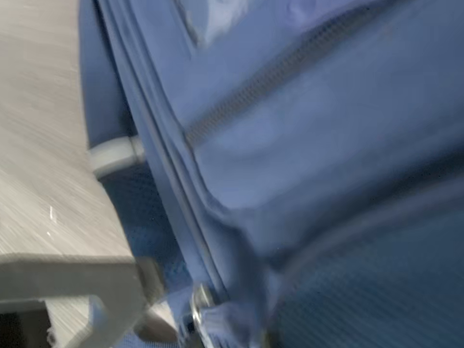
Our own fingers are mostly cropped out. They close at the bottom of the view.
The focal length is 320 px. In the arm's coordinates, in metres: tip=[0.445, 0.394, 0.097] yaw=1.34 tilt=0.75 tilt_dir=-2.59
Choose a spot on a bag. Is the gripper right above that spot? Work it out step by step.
Bag: at (403, 69)
Spot straight below the gripper: (243, 346)
Error right in the image ≈ 0.043 m
Error up in the image ≈ 0.071 m
Image right, in the arm's axes = (cos(yaw), sin(yaw)) = (cos(1.34), sin(1.34)) = (0.229, 0.973)
Image up, in the arm's axes = (-sin(yaw), cos(yaw)) = (-0.973, 0.229)
Move = error right × image right + error up × image up = 0.043 × (0.229, 0.973) + 0.071 × (-0.973, 0.229) = (-0.059, 0.058) m
Goal = tip + move = (0.445, 0.394) + (-0.059, 0.058) = (0.386, 0.452) m
Distance to move = √((-0.059)² + 0.058²) = 0.083 m
Lined up (within 0.02 m)? 0.083 ≥ 0.02, so no
